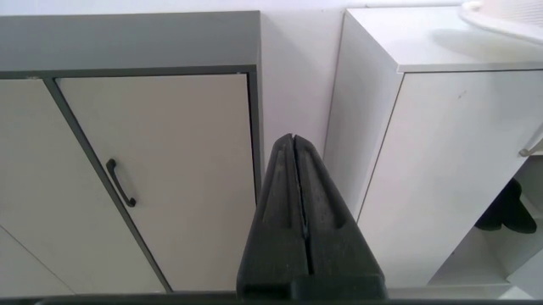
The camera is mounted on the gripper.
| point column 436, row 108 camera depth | 35.5 centimetres. |
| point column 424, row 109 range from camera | 35.6 centimetres. |
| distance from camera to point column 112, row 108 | 35.8 centimetres. |
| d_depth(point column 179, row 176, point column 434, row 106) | 8.4 centimetres. |
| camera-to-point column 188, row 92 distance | 34.1 centimetres. |
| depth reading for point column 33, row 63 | 34.5 centimetres. |
